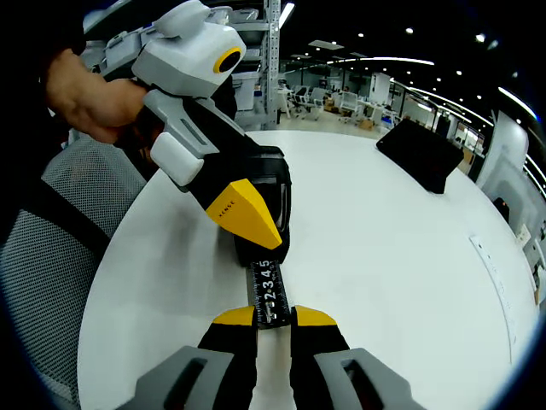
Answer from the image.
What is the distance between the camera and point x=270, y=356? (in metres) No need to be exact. Roughly 0.10 metres.
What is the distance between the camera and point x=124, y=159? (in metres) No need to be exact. Roughly 0.24 metres.
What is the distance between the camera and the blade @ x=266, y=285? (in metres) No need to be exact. Roughly 0.13 metres.
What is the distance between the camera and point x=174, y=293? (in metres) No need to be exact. Roughly 0.13 metres.
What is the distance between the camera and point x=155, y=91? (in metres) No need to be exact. Roughly 0.07 metres.
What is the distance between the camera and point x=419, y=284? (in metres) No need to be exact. Roughly 0.13 metres.
